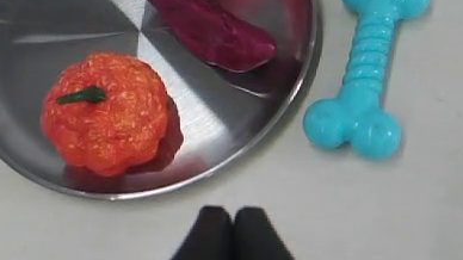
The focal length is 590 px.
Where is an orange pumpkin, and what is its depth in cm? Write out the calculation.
Location: (105, 112)
Edge pixels: (53, 145), (164, 83)
Apparent size = √((164 − 53)² + (145 − 83)²) = 127 px
True size ≈ 7.8 cm
Distance = focal length × true size ÷ apparent size = 590 × 7.8 ÷ 127 = 36.2 cm
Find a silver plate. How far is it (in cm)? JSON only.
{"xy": [29, 8], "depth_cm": 45.0}
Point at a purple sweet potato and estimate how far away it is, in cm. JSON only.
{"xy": [202, 16], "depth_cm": 39.0}
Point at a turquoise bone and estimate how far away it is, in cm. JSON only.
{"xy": [369, 59], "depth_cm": 37.6}
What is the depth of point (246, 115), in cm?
39.3
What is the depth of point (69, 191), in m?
0.379
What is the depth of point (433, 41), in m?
0.396
